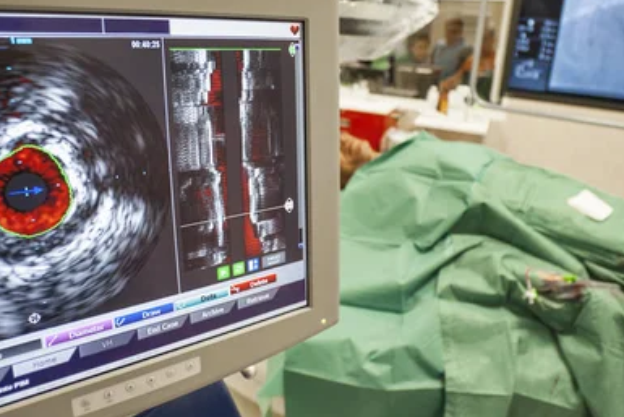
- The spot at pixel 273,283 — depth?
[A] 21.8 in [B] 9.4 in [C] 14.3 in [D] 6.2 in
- A
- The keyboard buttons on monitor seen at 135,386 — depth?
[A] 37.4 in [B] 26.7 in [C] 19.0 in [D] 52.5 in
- C
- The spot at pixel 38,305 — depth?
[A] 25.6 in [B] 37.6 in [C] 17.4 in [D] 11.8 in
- C
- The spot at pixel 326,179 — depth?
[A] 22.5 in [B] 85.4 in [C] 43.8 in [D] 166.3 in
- A
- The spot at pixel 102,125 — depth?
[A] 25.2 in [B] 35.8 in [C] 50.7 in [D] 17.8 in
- D
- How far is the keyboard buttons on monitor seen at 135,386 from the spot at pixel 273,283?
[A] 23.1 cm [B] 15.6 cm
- B
